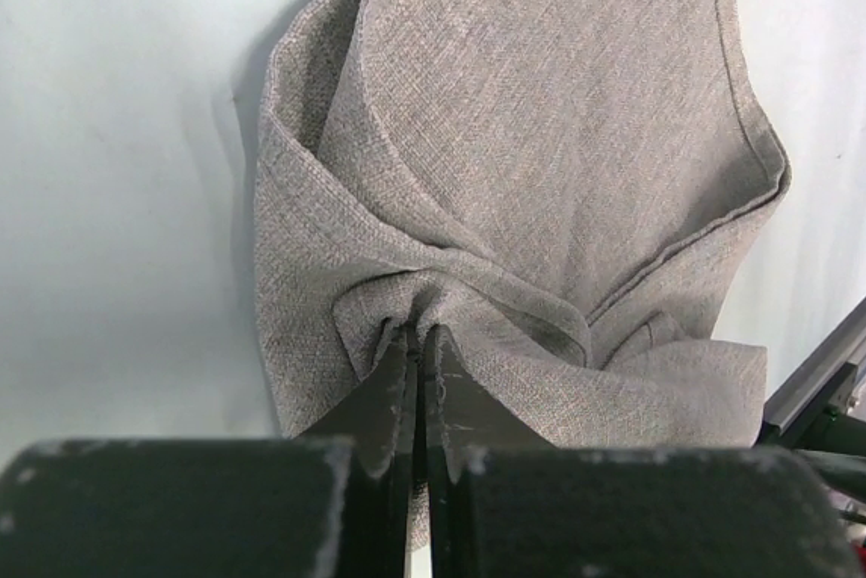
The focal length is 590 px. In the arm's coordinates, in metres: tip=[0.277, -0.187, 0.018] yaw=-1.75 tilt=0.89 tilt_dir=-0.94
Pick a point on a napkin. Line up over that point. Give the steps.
Napkin: pixel (544, 158)
Spot straight below the gripper: (395, 319)
Offset right in the image ≈ 0.057 m
Offset up in the image ≈ 0.039 m
Image right, in the arm's axes = (cos(yaw), sin(yaw)) = (cos(-1.75), sin(-1.75)) = (-0.178, -0.984)
Image up, in the arm's axes = (-sin(yaw), cos(yaw)) = (0.984, -0.178)
Move = offset right · image right + offset up · image up = 0.057 · (-0.178, -0.984) + 0.039 · (0.984, -0.178) = (0.028, -0.063) m
Goal = tip + move = (0.277, -0.187) + (0.028, -0.063) = (0.305, -0.250) m
Length of the move = √(0.028² + (-0.063)²) = 0.069 m
Already lined up (within 0.02 m)? 0.069 ≥ 0.02, so no
